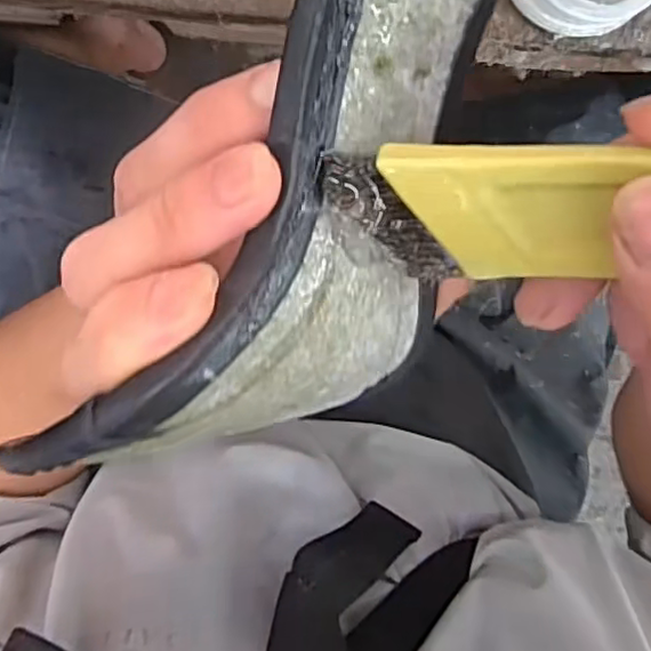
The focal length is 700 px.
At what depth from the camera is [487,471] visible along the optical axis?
0.40 meters

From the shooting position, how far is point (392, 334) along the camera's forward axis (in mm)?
177

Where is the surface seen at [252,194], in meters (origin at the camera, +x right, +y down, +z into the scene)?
(-0.014, -0.029, 0.142)

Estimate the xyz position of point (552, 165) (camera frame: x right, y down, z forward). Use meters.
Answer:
(0.046, -0.033, 0.133)

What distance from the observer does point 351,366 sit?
0.17m

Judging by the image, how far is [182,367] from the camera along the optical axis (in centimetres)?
15.2

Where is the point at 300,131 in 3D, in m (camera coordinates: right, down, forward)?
(-0.005, -0.042, 0.143)

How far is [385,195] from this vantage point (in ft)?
0.48

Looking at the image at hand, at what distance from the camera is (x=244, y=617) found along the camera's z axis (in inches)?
11.24

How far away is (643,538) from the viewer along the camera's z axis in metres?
0.35

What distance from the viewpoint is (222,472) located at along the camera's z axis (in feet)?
1.10

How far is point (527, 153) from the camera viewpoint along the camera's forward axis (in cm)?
13.4
